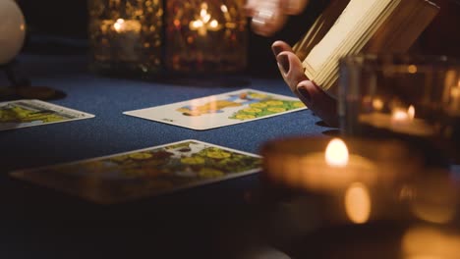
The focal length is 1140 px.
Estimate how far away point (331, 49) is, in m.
0.681
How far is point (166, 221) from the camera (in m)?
0.536
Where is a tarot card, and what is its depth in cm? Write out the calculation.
Position in the image: (144, 171)
Edges: (11, 175), (260, 159)
Apparent size = √((260 - 11)² + (175 - 159)²) = 250 px
Physical size ≈ 13.3 cm
Depth = focal length × physical size / apparent size = 1140 × 13.3 / 250 = 60.6 cm
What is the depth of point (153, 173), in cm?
60.3
